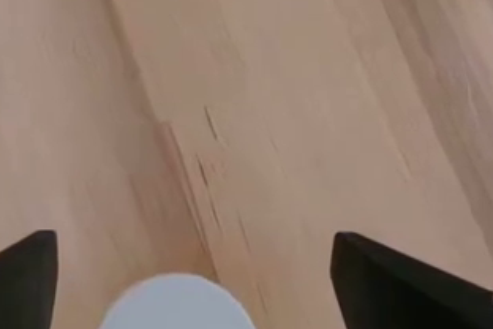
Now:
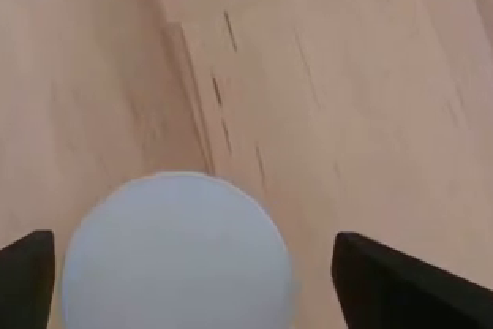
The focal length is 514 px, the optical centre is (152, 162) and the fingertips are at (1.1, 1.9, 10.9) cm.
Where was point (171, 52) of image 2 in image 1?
[163, 147]
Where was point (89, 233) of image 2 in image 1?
[115, 319]
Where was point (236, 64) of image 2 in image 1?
[217, 149]
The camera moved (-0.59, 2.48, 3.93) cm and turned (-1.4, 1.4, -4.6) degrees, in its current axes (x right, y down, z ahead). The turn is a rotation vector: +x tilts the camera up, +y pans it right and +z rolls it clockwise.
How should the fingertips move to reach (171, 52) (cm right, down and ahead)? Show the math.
Match in image 1: (163, 147)
Lens distortion: small
Corrected for the turn = (163, 147) rotated by (1.4, -1.4, 4.6) degrees = (152, 135)
Shift in y = 135 - 52 = 83 px
Pixels from centre = 135 - 162 = -27 px
Depth = (focal length * move down - pixels from centre * move ahead) / shift = (514 * 2.48 - (-27) * 3.93) / 83 = (1274.72 - (-106.11)) / 83 = 1380.83 / 83 = 16.6 cm
Right of the camera = (x - centre x) * depth / focal length = (171 - 152) * 16.6 / 514 = 0.6 cm
Down from the camera = (y - centre y) * depth / focal length = (52 - 162) * 16.6 / 514 = -3.6 cm
From the fingertips = (right, down, depth) - fingertips = (0.6, -3.6, 16.6) - (1.1, 1.9, 10.9) = (-0.5, -5.5, 5.7) cm
Between the fingers? no
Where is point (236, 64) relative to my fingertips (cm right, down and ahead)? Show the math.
Match in image 1: (217, 149)
Lens distortion: small
Corrected for the turn = (217, 149) rotated by (1.4, -1.4, 4.6) degrees = (206, 141)
Shift in y = 141 - 64 = 77 px
Pixels from centre = 141 - 162 = -21 px
Depth = (focal length * move down - pixels from centre * move ahead) / shift = (514 * 2.48 - (-21) * 3.93) / 77 = (1274.72 - (-82.53)) / 77 = 1357.25 / 77 = 17.6 cm
Right of the camera = (x - centre x) * depth / focal length = (236 - 152) * 17.6 / 514 = 2.9 cm
Down from the camera = (y - centre y) * depth / focal length = (64 - 162) * 17.6 / 514 = -3.4 cm
From the fingertips = (right, down, depth) - fingertips = (2.9, -3.4, 17.6) - (1.1, 1.9, 10.9) = (1.8, -5.3, 6.7) cm
Between the fingers? no
